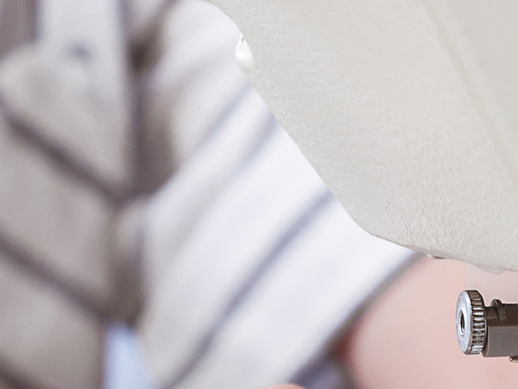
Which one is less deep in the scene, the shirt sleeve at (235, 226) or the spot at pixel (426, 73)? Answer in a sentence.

In this photo, of the shirt sleeve at (235, 226) and the spot at pixel (426, 73), the one closer to the camera is the spot at pixel (426, 73).

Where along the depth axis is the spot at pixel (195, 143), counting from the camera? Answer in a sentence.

The depth at the spot at pixel (195, 143) is 56.7 cm.

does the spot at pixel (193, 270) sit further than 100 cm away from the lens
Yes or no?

No

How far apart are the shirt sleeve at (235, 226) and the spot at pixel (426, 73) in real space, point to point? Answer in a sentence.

distance from the shirt sleeve at (235, 226) to the spot at pixel (426, 73) is roughly 29.2 cm

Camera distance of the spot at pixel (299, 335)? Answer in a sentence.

Relative to the camera, the spot at pixel (299, 335) sits at a depth of 53.3 cm.

